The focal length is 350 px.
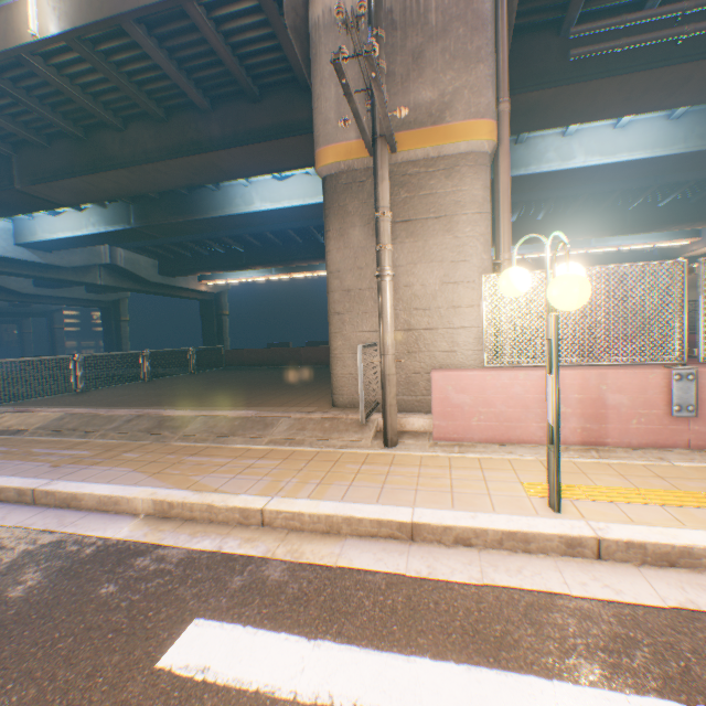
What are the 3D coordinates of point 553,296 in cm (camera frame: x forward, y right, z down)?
(257, 146, -41)

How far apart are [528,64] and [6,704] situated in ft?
45.0

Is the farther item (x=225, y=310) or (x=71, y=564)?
(x=225, y=310)

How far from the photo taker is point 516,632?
6.81 feet

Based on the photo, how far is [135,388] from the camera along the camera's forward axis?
11031 mm

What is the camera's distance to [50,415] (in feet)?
23.5

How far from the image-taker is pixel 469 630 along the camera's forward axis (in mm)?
2104

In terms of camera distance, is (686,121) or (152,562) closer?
(152,562)

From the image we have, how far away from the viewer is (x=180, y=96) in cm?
1140

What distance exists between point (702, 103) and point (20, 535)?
17354 millimetres

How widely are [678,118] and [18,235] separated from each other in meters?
33.1

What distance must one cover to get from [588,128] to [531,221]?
36.7 feet

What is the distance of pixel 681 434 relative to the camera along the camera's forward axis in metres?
4.26

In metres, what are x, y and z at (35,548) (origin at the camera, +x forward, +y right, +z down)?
(3.14, -2.83, 1.74)

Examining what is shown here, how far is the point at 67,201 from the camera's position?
49.9 ft

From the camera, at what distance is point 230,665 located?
1938mm

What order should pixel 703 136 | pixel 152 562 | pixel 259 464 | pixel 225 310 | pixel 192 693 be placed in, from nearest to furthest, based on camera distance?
pixel 192 693
pixel 152 562
pixel 259 464
pixel 703 136
pixel 225 310

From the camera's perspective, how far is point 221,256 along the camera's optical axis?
3042 cm

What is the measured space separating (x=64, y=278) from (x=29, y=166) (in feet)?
47.0

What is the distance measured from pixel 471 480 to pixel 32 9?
14425mm

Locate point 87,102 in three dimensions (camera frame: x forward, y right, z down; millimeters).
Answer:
(11094, -8338, -7887)

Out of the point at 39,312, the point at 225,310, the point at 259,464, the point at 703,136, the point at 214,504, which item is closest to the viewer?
the point at 214,504
